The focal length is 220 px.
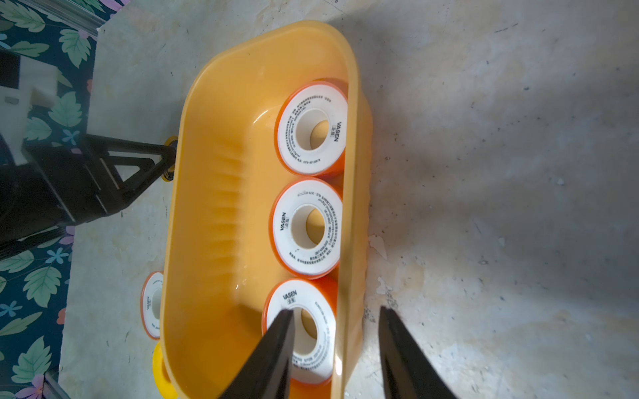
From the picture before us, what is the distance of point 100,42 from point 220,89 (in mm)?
593

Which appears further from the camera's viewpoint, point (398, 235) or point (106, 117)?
point (106, 117)

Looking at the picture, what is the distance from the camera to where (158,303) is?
26.4 centimetres

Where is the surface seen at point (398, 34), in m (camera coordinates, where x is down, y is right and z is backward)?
(-0.119, 0.056, -0.177)

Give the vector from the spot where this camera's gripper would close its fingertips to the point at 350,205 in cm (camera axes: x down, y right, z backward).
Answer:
(-4.6, 1.1, -1.9)

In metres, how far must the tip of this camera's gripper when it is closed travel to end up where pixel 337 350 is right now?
0.026

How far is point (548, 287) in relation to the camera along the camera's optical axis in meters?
0.125

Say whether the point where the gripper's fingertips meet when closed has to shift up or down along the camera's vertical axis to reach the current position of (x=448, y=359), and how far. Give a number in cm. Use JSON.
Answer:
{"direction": "down", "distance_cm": 4.8}

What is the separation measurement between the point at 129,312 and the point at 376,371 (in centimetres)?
37.5

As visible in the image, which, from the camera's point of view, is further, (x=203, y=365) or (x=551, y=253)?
(x=203, y=365)

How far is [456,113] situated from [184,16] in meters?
0.407

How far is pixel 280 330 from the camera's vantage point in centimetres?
8.5

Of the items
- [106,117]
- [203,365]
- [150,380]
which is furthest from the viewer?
[106,117]

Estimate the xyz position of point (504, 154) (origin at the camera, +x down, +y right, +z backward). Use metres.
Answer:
(-0.023, 0.109, -0.139)

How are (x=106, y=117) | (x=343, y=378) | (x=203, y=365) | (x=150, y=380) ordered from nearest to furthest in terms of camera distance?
(x=343, y=378) → (x=203, y=365) → (x=150, y=380) → (x=106, y=117)

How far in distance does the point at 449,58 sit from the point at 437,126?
0.046m

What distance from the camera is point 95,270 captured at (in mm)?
402

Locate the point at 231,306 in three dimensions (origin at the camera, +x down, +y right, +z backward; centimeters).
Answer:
(10.1, -9.4, -21.7)

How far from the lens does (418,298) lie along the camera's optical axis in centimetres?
15.4

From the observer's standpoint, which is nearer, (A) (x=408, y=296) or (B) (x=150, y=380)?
(A) (x=408, y=296)

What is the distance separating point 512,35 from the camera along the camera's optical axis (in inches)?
5.63

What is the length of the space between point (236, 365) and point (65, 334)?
1.715ft

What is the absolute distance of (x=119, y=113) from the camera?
1.357ft

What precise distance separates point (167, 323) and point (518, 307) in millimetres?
242

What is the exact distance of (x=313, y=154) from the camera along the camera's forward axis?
0.558ft

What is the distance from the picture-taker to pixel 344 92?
0.167 meters

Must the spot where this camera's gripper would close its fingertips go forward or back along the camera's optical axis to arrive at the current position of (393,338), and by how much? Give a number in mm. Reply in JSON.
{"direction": "back", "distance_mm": 26}
